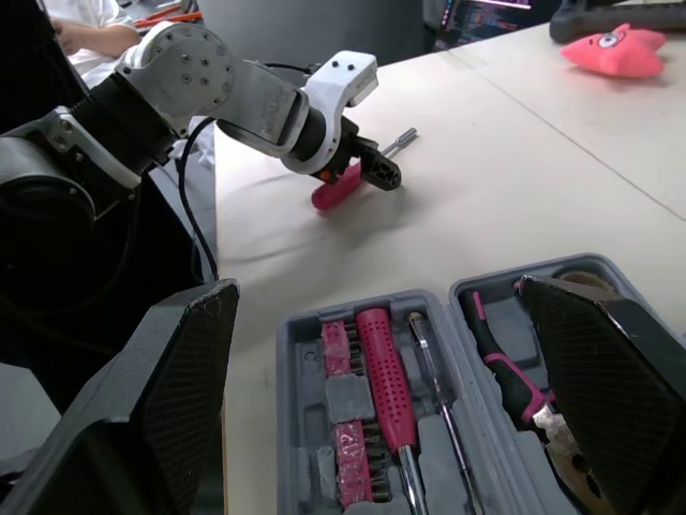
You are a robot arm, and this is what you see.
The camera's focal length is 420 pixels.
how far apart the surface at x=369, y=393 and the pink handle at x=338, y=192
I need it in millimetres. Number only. 219
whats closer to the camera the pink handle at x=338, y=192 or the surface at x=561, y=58 pink handle at x=338, y=192
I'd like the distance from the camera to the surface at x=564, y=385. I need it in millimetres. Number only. 84
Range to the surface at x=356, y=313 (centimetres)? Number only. 30.9
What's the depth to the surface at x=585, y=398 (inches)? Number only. 3.0
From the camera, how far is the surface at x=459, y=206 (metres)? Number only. 0.401
